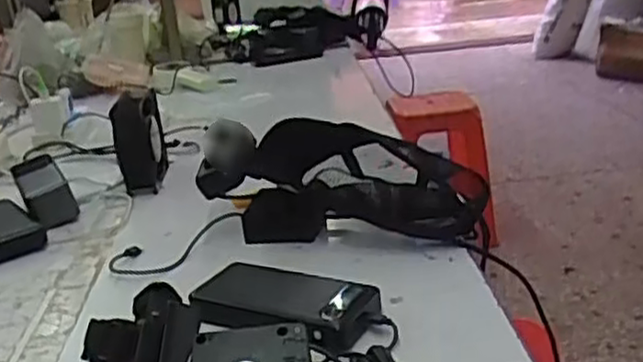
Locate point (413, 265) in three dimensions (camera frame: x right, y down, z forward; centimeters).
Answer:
(8.8, 8.0, 70.0)

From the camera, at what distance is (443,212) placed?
774mm

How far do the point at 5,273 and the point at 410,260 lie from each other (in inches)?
17.12

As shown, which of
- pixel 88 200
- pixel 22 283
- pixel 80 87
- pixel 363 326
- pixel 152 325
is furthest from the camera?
pixel 80 87

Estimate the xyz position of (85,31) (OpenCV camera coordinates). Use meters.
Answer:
(-0.711, -0.451, 2.216)

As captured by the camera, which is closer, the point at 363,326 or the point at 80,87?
the point at 363,326

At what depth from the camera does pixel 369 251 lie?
74.7 cm

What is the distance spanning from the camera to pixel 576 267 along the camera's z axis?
2.129 meters

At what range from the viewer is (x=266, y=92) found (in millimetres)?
1576

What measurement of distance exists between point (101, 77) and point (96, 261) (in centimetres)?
103.5

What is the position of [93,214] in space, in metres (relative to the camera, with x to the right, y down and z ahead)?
(-0.296, 0.043, 0.950)

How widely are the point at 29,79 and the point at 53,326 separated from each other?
29.84 inches

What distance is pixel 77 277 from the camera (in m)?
0.768

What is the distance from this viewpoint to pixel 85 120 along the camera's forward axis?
1.348 metres

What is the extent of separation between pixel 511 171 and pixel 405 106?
0.730 m

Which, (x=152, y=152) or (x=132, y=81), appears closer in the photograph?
(x=152, y=152)

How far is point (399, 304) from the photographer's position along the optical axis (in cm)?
63.0

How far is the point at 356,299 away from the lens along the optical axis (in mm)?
597

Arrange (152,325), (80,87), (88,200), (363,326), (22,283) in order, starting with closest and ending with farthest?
(152,325)
(363,326)
(22,283)
(88,200)
(80,87)

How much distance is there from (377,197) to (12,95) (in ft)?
3.504

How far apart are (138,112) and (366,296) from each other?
54.0cm

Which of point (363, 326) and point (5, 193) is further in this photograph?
point (5, 193)

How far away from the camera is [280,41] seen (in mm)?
1975
